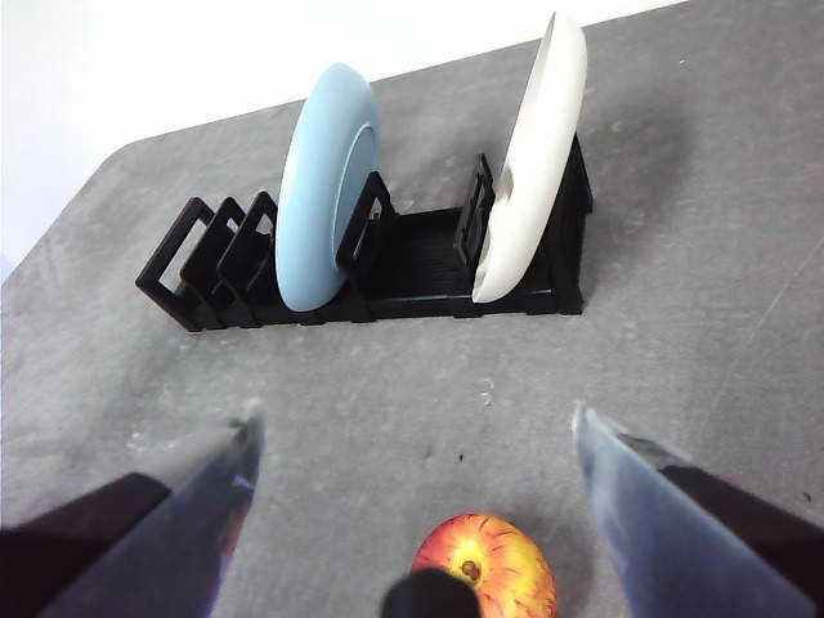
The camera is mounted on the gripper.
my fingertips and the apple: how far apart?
0.186 m.
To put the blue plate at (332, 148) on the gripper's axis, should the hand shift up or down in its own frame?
Up.
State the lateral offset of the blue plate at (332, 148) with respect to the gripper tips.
0.060 m to the left.
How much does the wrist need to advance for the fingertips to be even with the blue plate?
0.291 m.
